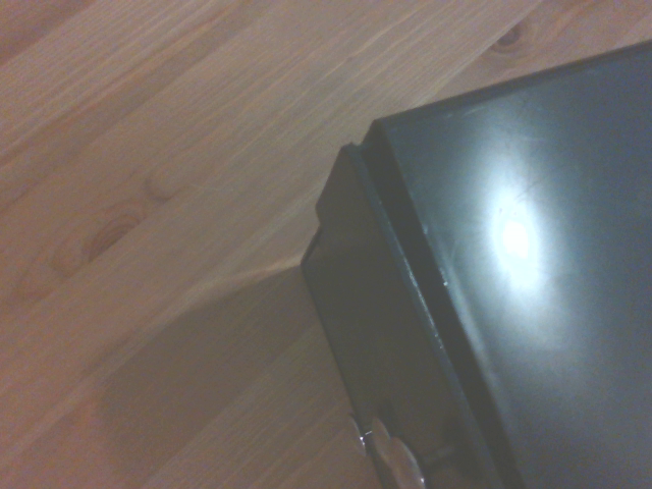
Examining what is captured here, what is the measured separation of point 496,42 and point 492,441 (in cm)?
26.9

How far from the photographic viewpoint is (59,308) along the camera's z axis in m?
0.29

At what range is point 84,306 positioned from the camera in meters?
0.29

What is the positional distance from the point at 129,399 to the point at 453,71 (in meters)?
0.24

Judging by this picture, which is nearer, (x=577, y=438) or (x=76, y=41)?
(x=577, y=438)

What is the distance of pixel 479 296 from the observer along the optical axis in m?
0.15

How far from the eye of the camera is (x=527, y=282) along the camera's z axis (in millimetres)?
151

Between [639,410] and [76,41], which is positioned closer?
[639,410]

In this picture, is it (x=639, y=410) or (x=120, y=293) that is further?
(x=120, y=293)

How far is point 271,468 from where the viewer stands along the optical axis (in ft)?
0.92

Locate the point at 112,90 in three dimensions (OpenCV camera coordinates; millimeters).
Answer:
(-106, -82, 314)

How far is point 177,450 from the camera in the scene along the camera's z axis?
278 millimetres

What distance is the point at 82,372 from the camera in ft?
0.92

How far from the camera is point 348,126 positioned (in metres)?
0.33

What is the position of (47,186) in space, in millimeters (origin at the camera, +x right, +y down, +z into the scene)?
(-132, -31, 298)

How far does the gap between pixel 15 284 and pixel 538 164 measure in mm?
237

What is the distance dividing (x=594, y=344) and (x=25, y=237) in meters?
0.25
